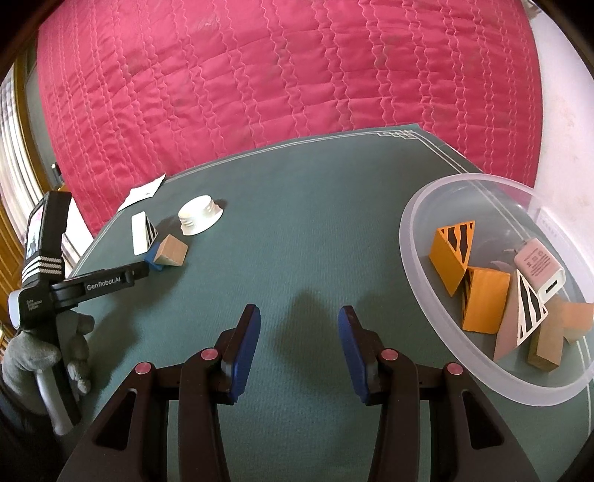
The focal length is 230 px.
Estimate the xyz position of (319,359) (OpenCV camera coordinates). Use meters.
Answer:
(0.014, 0.068, 0.131)

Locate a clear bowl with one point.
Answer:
(520, 393)

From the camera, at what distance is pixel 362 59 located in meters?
0.339

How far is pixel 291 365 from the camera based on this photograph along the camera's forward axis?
131 millimetres

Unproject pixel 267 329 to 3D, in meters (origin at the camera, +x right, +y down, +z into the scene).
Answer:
(-0.021, 0.056, 0.154)

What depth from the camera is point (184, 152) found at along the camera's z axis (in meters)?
0.495

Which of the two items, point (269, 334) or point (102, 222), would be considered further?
point (102, 222)

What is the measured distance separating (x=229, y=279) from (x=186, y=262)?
7.2 centimetres

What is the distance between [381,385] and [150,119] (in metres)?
0.673

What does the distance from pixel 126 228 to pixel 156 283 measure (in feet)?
0.836

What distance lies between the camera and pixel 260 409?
11.2 cm

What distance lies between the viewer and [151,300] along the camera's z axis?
0.661 ft

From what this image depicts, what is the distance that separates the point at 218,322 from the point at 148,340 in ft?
0.252

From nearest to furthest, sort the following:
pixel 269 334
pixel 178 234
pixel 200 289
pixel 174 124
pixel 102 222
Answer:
pixel 269 334 < pixel 200 289 < pixel 178 234 < pixel 174 124 < pixel 102 222

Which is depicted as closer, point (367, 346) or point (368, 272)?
point (367, 346)

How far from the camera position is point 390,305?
0.478 ft

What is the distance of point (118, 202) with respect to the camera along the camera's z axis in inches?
22.77

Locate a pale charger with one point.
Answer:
(540,271)

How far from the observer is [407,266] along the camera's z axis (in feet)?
0.417
